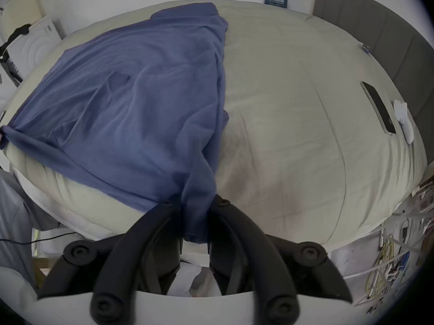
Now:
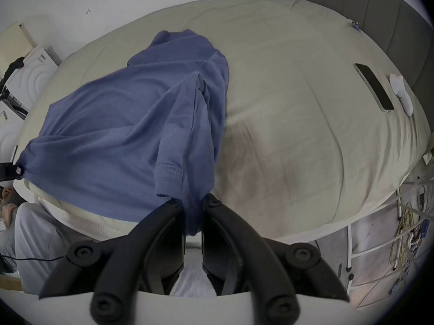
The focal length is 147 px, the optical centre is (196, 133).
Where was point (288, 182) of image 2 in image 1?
[284, 189]
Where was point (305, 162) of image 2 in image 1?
[307, 168]
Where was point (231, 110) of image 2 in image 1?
[229, 97]
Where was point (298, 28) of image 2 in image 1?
[310, 38]
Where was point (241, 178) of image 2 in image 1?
[229, 174]
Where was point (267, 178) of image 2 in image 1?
[260, 179]
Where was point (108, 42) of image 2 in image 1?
[117, 21]
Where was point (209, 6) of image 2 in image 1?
[225, 4]
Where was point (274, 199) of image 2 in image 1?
[265, 207]
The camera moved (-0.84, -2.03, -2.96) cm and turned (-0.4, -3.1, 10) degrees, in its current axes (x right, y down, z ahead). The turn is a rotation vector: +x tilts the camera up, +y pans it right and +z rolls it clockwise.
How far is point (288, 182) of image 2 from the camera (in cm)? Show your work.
Match in image 1: (284, 189)
Lens distortion: too large to triangulate
Estimated depth: about 13.6 cm
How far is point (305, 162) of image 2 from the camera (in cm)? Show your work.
Match in image 1: (307, 168)
Lens distortion: too large to triangulate
Estimated depth: about 14.0 cm
